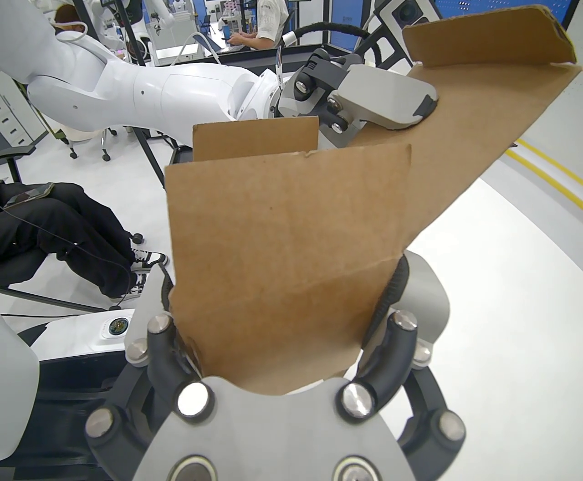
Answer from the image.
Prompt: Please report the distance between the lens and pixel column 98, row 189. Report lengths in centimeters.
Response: 152.4 cm.

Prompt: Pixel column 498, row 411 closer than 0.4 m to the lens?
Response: Yes.

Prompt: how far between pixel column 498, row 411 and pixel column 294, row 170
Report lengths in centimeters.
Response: 34.8 cm.

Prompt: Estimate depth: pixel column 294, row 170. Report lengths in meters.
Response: 0.069 m.

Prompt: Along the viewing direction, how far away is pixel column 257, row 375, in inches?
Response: 3.8 in.

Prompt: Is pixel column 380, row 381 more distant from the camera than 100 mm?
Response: No.

